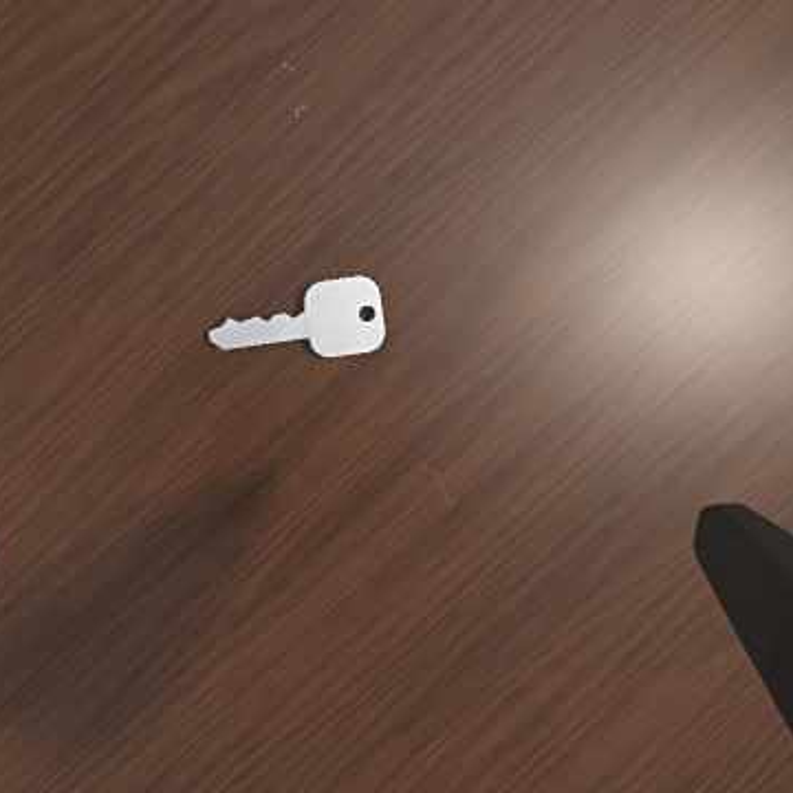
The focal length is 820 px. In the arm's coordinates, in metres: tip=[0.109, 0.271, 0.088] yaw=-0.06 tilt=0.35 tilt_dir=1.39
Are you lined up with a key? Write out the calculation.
Key: pixel (318, 320)
Where the gripper would land: (323, 434)
Error right in the picture ~ -0.002 m
Error up in the picture ~ 0.028 m
Picture right, in the arm's axes = (cos(yaw), sin(yaw)) = (cos(-0.06), sin(-0.06)) = (0.998, -0.060)
Picture up, in the arm's axes = (-sin(yaw), cos(yaw)) = (0.060, 0.998)
Move = error right * picture right + error up * picture up = -0.002 * (0.998, -0.060) + 0.028 * (0.060, 0.998) = (0.000, 0.028) m
Target = tip + move = (0.109, 0.271) + (0.000, 0.028) = (0.109, 0.299) m
Distance to move = sqrt(0.000**2 + 0.028**2) = 0.028 m
Lined up (within 0.02 m)? 0.028 >= 0.02, so no
